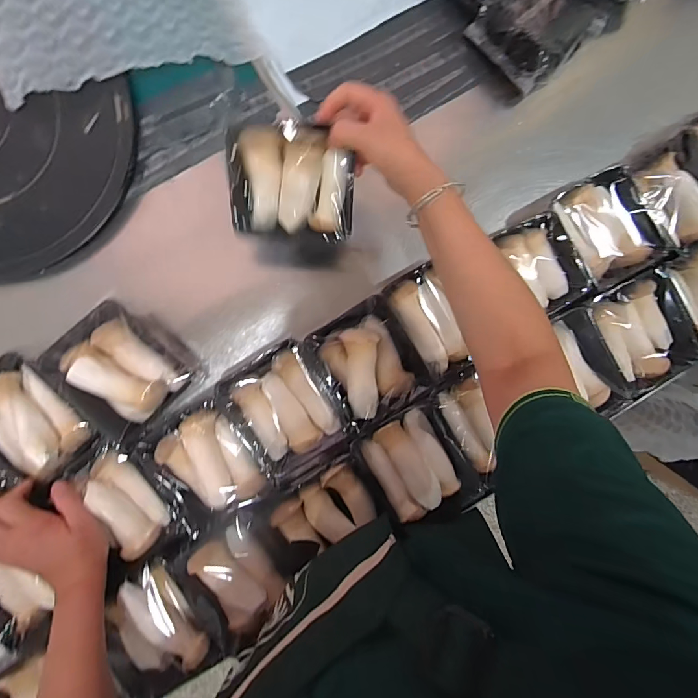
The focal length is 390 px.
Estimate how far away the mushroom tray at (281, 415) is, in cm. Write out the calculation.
Opposite edges: (257, 357), (318, 447)
Physical size ~ 14.2 cm
Size in the image = sqrt((318 - 257)**2 + (447 - 357)**2) = 109 px
Distance from the camera = focal length * physical size / size in the image = 390 * 14.2 / 109 = 50.8 cm
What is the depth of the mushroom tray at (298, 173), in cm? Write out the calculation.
Opposite edges: (227, 177), (355, 177)
Physical size ~ 14.7 cm
Size in the image = 355 - 227 = 128 px
Distance from the camera = focal length * physical size / size in the image = 390 * 14.7 / 128 = 44.8 cm
